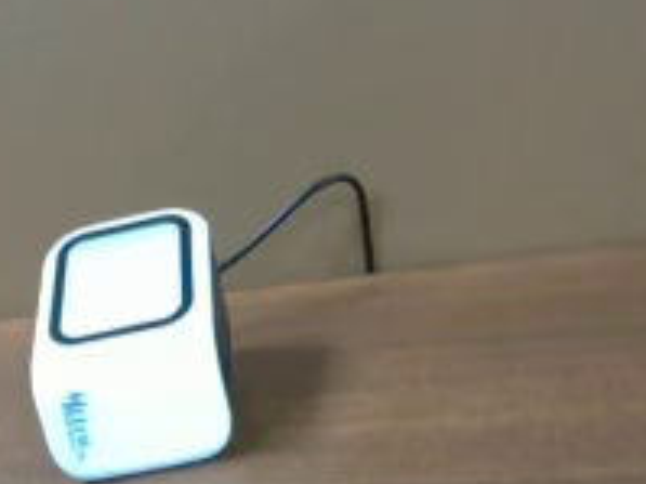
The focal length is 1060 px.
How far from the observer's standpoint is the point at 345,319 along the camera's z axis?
0.595 metres

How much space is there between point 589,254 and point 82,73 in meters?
0.313

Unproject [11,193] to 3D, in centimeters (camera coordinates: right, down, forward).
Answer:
(-20.1, -3.1, 67.1)

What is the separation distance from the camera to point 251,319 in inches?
24.49

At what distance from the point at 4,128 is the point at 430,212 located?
0.268 metres

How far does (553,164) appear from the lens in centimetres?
60.3

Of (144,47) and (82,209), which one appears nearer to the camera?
(144,47)

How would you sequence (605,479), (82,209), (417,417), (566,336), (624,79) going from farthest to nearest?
(82,209) > (624,79) > (566,336) > (417,417) > (605,479)

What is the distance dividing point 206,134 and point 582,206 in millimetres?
222

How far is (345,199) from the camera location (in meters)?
0.633

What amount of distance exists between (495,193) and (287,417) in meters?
0.193

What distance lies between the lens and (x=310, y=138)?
0.621 metres

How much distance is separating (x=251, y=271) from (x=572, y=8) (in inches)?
9.59

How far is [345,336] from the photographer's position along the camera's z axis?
578 mm

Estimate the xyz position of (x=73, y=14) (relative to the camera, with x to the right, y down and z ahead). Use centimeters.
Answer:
(-14.6, -13.1, 61.5)

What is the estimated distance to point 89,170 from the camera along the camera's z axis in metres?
0.655

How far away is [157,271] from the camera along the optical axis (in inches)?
20.34

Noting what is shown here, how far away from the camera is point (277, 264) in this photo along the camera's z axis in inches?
25.90

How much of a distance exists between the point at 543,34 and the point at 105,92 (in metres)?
0.254

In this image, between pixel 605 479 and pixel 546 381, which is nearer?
pixel 605 479

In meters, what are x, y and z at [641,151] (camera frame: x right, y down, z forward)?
(0.173, -0.049, 0.592)

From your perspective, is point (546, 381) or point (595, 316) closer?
point (546, 381)

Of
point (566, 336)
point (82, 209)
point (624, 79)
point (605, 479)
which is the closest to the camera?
point (605, 479)
